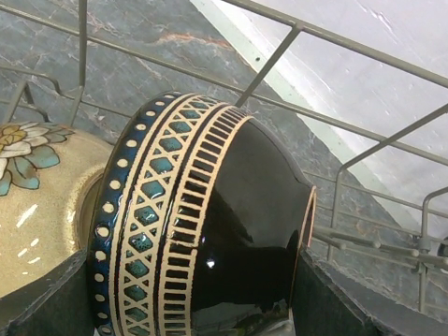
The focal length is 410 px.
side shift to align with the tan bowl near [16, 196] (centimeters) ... 7.9 to the left
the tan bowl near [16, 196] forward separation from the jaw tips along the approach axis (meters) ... 0.034
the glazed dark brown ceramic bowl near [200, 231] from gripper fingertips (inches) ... 1.3
